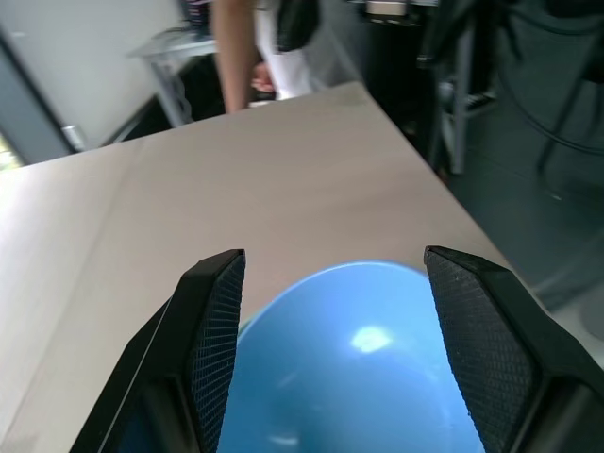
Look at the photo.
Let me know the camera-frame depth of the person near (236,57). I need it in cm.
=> That's 84.4 cm.
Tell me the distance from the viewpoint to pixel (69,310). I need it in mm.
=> It's 330 mm away.
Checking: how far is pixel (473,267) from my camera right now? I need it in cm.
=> Estimated at 7.9 cm.
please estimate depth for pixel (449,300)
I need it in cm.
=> 8.9 cm or so.
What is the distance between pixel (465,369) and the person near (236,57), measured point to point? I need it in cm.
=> Around 89.2 cm, point to point.
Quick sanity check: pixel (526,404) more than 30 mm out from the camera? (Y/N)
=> Y
